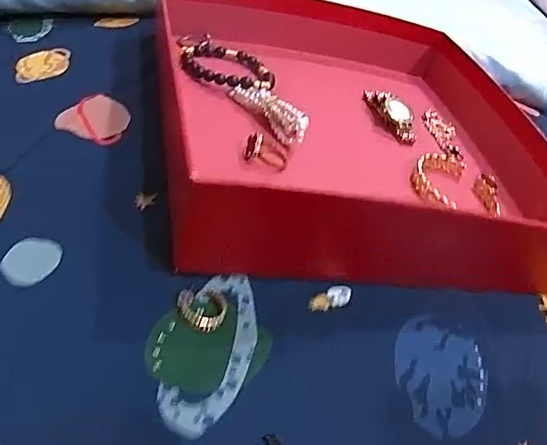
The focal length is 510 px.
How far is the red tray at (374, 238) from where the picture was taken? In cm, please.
20.6 centimetres
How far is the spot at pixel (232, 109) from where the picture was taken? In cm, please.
30.5 centimetres
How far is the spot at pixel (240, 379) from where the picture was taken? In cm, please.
17.7 centimetres
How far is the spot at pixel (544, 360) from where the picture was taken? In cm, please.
23.4 centimetres
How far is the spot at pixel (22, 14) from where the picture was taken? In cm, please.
36.3 centimetres
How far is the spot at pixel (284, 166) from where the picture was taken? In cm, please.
27.2 centimetres
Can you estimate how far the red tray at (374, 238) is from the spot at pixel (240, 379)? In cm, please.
7.8 centimetres
